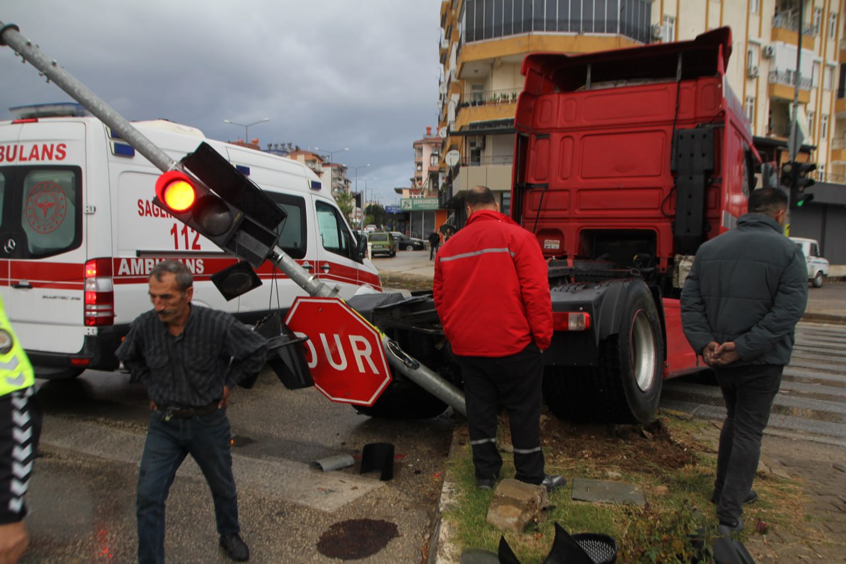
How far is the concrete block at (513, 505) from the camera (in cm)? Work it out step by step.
Edge pixels: (491, 500), (542, 514)
Real span: about 27.4 cm
Apparent span = sqrt((542 - 491)^2 + (514 - 500)^2) = 53 px
Focal length: about 630 px
Distance from the camera = focal length * real span / apparent span = 630 * 27.4 / 53 = 325.7 cm
